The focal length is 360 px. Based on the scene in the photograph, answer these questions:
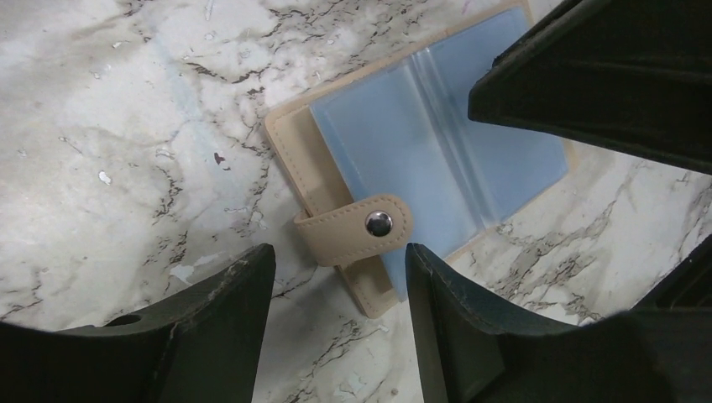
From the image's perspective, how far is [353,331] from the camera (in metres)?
0.172

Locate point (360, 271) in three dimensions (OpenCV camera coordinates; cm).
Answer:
(0.1, 3.0, 16.6)

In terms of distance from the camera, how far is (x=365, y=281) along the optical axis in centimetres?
16.8

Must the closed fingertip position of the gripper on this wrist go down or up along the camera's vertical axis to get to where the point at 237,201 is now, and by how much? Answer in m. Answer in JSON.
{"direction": "up", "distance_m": 0.021}

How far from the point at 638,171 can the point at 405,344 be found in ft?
0.677

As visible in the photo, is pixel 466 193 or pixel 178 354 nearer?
pixel 178 354

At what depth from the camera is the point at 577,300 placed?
235 millimetres

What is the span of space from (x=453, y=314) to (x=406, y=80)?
0.118 m

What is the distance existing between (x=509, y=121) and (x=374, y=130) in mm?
56

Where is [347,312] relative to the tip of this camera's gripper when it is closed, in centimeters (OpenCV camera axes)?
(0.2, 3.1, 2.0)

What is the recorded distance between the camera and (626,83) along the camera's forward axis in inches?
4.14

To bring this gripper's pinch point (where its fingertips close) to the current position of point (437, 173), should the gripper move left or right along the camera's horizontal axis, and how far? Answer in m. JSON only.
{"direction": "right", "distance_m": 0.045}

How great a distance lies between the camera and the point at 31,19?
0.117 meters

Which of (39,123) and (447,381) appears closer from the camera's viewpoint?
(447,381)

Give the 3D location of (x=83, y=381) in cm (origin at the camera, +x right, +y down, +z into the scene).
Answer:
(-3.7, 2.4, 4.8)

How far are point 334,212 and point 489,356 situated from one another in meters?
0.086

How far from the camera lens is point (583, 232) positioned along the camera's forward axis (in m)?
0.232

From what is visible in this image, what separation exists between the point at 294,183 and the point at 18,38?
0.329ft

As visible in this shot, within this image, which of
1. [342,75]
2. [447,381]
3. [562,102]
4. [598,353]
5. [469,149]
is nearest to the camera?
[598,353]

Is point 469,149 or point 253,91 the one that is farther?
point 469,149

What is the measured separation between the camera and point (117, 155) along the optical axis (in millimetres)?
129

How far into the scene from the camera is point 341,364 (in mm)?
170

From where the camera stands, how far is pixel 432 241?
0.575 ft

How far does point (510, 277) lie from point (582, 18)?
0.474ft

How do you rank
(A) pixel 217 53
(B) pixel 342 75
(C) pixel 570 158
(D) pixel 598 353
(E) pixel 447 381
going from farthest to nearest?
(C) pixel 570 158 > (B) pixel 342 75 > (A) pixel 217 53 > (E) pixel 447 381 > (D) pixel 598 353

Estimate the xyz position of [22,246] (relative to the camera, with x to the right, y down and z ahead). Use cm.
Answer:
(-11.3, 1.4, 12.0)

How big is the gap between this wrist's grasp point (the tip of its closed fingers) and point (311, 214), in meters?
0.021
